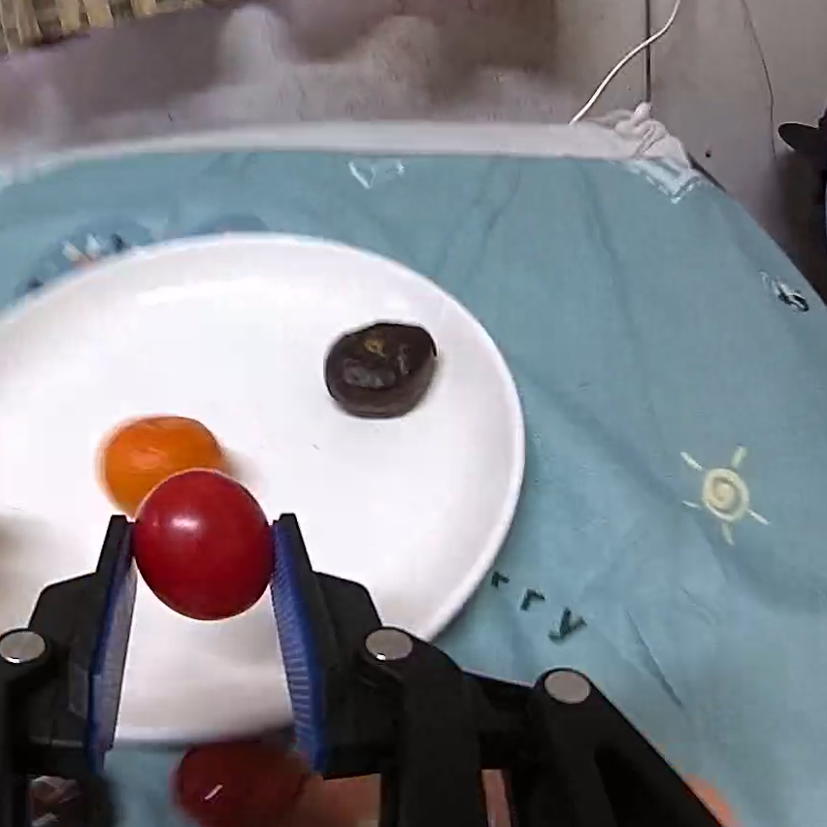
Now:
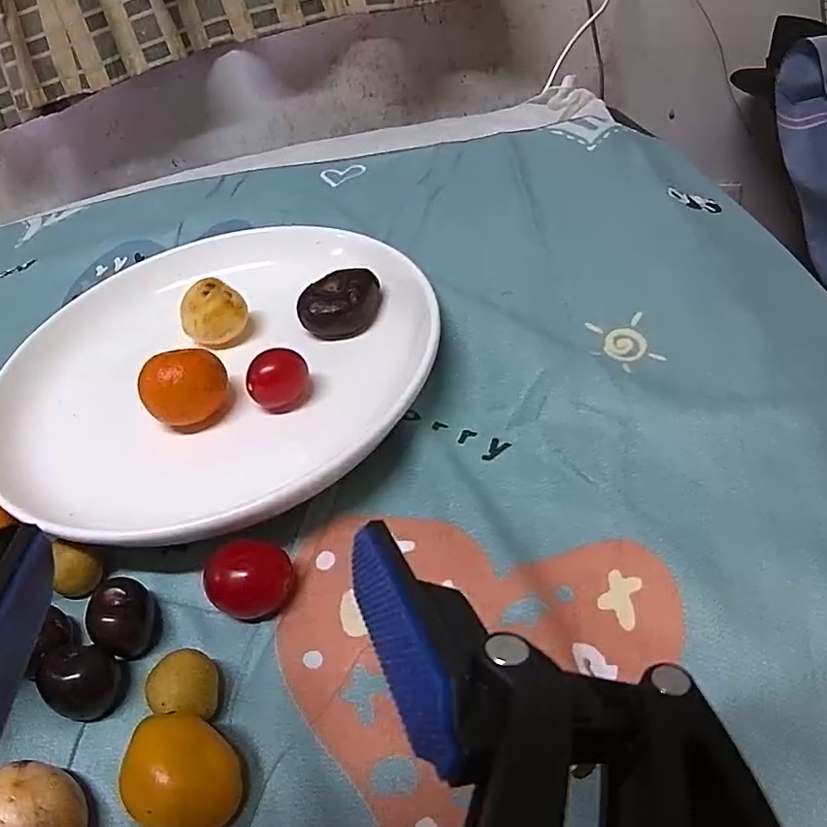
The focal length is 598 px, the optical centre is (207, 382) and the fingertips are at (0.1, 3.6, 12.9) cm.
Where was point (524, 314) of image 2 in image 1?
[606, 421]
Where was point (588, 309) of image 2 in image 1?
[681, 429]
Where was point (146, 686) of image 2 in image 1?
out of view
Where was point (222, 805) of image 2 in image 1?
out of view
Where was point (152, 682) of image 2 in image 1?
out of view
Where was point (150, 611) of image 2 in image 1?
[98, 810]
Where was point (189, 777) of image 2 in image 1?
out of view
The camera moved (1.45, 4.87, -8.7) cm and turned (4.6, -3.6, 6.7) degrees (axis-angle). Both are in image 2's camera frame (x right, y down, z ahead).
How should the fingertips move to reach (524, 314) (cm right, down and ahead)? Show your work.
Same point in image 1: (606, 421)
Lens distortion: too large to triangulate
Estimated depth ≈ 28.2 cm
Right of the camera ≈ 16.7 cm
Down from the camera ≈ -3.6 cm
Offset = (right, down, depth) - fingertips = (16.7, -3.6, 28.2) - (0.1, 3.6, 12.9) = (16.6, -7.2, 15.3) cm
Between the fingers? no
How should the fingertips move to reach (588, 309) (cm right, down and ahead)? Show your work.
Same point in image 1: (681, 429)
Lens distortion: too large to triangulate
Estimated depth ≈ 26.2 cm
Right of the camera ≈ 19.7 cm
Down from the camera ≈ -3.8 cm
Offset = (right, down, depth) - fingertips = (19.7, -3.8, 26.2) - (0.1, 3.6, 12.9) = (19.6, -7.4, 13.3) cm
Between the fingers? no
